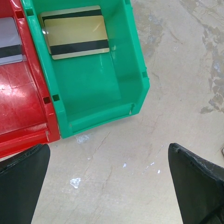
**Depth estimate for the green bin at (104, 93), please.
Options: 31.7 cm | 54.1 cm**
31.7 cm

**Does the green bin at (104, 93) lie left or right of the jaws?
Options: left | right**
left

